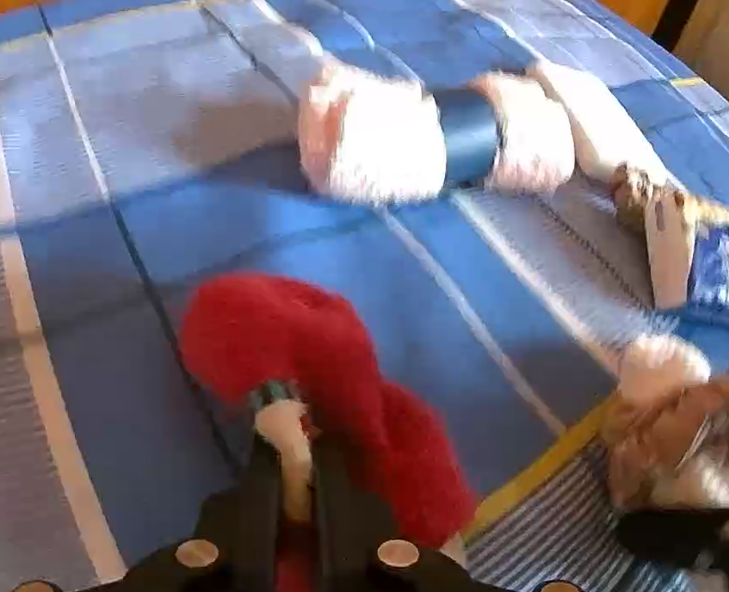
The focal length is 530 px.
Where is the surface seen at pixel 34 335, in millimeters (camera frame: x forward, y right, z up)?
(136, -98, -12)

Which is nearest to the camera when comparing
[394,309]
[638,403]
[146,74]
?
[638,403]

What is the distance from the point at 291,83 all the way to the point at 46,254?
0.146 m

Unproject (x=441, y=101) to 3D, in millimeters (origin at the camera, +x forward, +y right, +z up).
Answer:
(199, 32, 77)

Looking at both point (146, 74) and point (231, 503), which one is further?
point (146, 74)

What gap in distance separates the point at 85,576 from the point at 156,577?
0.192 ft

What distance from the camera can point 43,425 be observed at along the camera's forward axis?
12.2 cm

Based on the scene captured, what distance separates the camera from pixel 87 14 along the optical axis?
0.256m

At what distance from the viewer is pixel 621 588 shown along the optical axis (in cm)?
13.1

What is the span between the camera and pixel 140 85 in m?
0.219

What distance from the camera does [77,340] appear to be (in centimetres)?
13.9

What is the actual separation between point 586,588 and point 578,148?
20.9 centimetres

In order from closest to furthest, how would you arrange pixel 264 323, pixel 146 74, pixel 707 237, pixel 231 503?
pixel 231 503 < pixel 264 323 < pixel 707 237 < pixel 146 74

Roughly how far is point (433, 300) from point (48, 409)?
0.128 metres

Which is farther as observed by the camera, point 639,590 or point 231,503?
point 639,590

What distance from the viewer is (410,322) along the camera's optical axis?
0.570 ft

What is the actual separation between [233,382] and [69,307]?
0.217ft

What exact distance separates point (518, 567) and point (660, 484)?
4.7cm

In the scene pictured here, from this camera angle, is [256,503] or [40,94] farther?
[40,94]

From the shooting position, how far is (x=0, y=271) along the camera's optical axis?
0.145 meters

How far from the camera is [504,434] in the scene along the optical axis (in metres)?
0.156

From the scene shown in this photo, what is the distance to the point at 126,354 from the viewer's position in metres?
0.141

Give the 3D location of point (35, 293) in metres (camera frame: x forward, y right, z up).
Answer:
(0.144, -0.104, 0.001)
